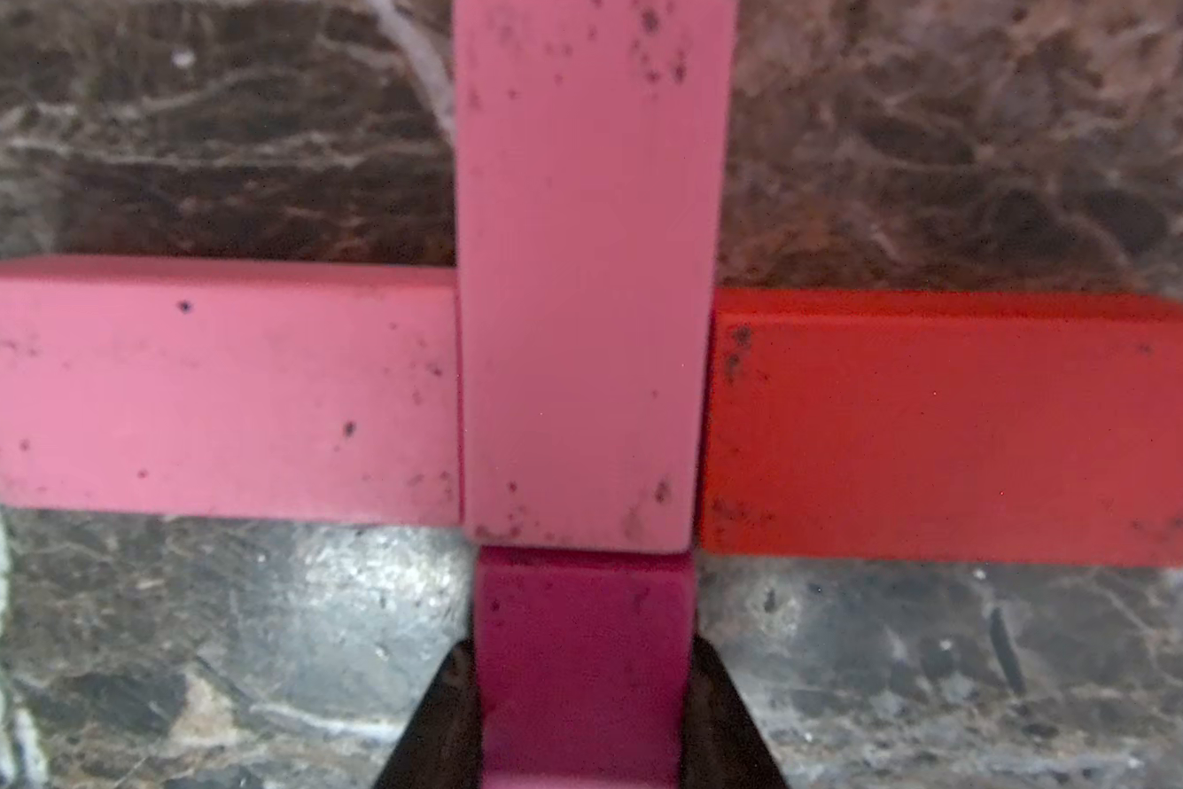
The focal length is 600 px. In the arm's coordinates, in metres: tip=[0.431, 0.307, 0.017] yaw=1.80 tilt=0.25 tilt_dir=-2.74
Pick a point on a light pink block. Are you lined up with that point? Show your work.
Light pink block: at (592, 266)
Spot straight below the gripper: (576, 665)
Offset right in the picture ≈ 0.002 m
Offset up in the picture ≈ 0.061 m
Picture right, in the arm's axes = (cos(yaw), sin(yaw)) = (cos(1.80), sin(1.80)) = (-0.227, 0.974)
Picture up, in the arm's axes = (-sin(yaw), cos(yaw)) = (-0.974, -0.227)
Move = offset right × picture right + offset up × picture up = 0.002 × (-0.227, 0.974) + 0.061 × (-0.974, -0.227) = (-0.060, -0.012) m
Goal = tip + move = (0.431, 0.307) + (-0.060, -0.012) = (0.371, 0.295) m
Length of the move = √((-0.060)² + (-0.012)²) = 0.061 m
Lined up (within 0.02 m)? 0.061 ≥ 0.02, so no
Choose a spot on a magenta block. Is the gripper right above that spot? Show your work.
Magenta block: at (580, 607)
Spot straight below the gripper: (576, 665)
Offset right in the picture ≈ 0.001 m
Offset up in the picture ≈ 0.019 m
Picture right, in the arm's axes = (cos(yaw), sin(yaw)) = (cos(1.80), sin(1.80)) = (-0.227, 0.974)
Picture up, in the arm's axes = (-sin(yaw), cos(yaw)) = (-0.974, -0.227)
Move = offset right × picture right + offset up × picture up = 0.001 × (-0.227, 0.974) + 0.019 × (-0.974, -0.227) = (-0.019, -0.003) m
Goal = tip + move = (0.431, 0.307) + (-0.019, -0.003) = (0.412, 0.304) m
Length of the move = √((-0.019)² + (-0.003)²) = 0.019 m
Lined up (within 0.02 m)? 0.019 < 0.02, so yes
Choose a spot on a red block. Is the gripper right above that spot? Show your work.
Red block: at (964, 423)
Spot straight below the gripper: (576, 665)
Offset right in the picture ≈ 0.045 m
Offset up in the picture ≈ 0.045 m
Picture right, in the arm's axes = (cos(yaw), sin(yaw)) = (cos(1.80), sin(1.80)) = (-0.227, 0.974)
Picture up, in the arm's axes = (-sin(yaw), cos(yaw)) = (-0.974, -0.227)
Move = offset right × picture right + offset up × picture up = 0.045 × (-0.227, 0.974) + 0.045 × (-0.974, -0.227) = (-0.054, 0.034) m
Goal = tip + move = (0.431, 0.307) + (-0.054, 0.034) = (0.377, 0.341) m
Length of the move = √((-0.054)² + 0.034²) = 0.064 m
Lined up (within 0.02 m)? 0.064 ≥ 0.02, so no
